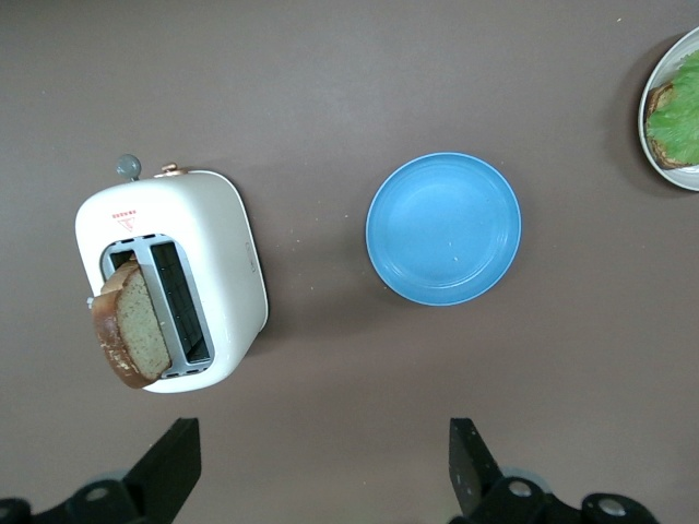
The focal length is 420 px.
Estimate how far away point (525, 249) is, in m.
0.57
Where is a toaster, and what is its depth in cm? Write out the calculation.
Position in the image: (180, 218)
Endpoints: (147, 179), (206, 385)
Apparent size = sqrt((206 - 147)**2 + (385 - 179)**2) = 214 px
Real size ~ 21.6 cm
Depth = focal length * real size / apparent size = 420 * 21.6 / 214 = 42.4 cm
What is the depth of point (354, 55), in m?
0.51
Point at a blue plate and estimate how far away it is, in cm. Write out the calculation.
Position in the image: (442, 221)
Endpoints: (366, 229), (520, 229)
Apparent size = 520 - 366 = 154 px
Real size ~ 19.7 cm
Depth = focal length * real size / apparent size = 420 * 19.7 / 154 = 53.7 cm
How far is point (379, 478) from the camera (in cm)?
66.3
